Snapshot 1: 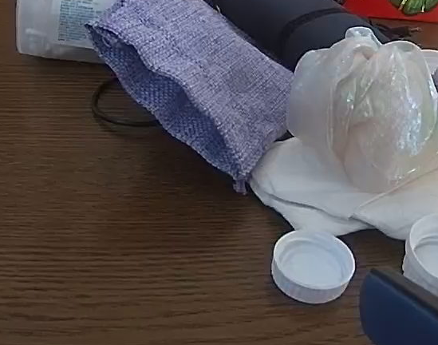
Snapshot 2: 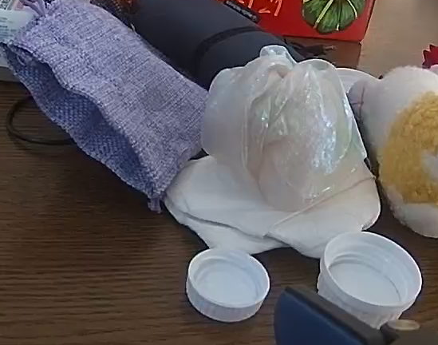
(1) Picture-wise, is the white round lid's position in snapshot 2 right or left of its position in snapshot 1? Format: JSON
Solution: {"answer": "left"}
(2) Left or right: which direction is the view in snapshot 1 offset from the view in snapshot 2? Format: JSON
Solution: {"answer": "left"}
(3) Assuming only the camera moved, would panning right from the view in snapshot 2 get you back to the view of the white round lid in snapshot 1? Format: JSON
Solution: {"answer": "no"}
